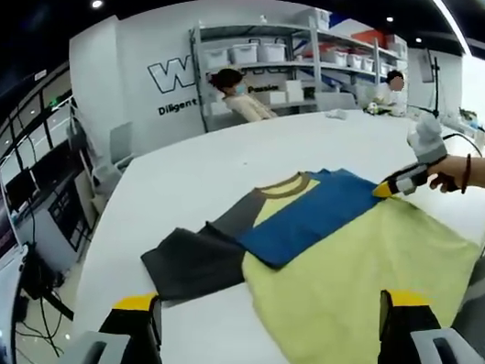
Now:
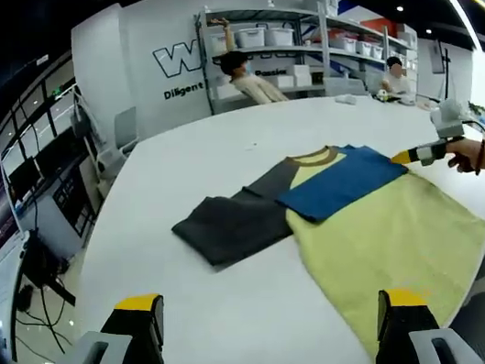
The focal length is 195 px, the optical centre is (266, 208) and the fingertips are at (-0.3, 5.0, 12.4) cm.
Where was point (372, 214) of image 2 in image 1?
[343, 251]
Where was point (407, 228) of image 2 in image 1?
[383, 264]
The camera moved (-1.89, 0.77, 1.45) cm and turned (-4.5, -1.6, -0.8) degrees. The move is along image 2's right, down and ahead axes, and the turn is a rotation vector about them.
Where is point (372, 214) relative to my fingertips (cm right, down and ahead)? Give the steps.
Same point in image 1: (343, 251)
Lens distortion: too large to triangulate
Depth ≈ 28.0 cm
Right of the camera ≈ 17.0 cm
Down from the camera ≈ 0.9 cm
Offset = (right, down, depth) − fingertips = (17.0, 0.9, 28.0) − (-0.3, 5.0, 12.4) = (17.3, -4.1, 15.6) cm
Would the fingertips close on that exact spot? no
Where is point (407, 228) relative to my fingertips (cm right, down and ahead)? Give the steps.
Same point in image 1: (383, 264)
Lens distortion: too large to triangulate
Depth ≈ 24.6 cm
Right of the camera ≈ 22.1 cm
Down from the camera ≈ 3.2 cm
Offset = (right, down, depth) − fingertips = (22.1, 3.2, 24.6) − (-0.3, 5.0, 12.4) = (22.4, -1.8, 12.2) cm
Would the fingertips close on that exact spot? no
